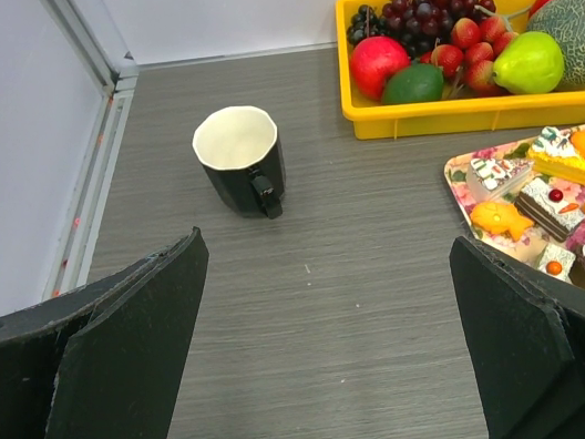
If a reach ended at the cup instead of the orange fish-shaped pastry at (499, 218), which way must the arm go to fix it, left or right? right
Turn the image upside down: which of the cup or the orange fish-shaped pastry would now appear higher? the orange fish-shaped pastry
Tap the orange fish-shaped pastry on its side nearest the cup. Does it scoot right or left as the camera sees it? right
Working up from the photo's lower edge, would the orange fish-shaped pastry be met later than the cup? no
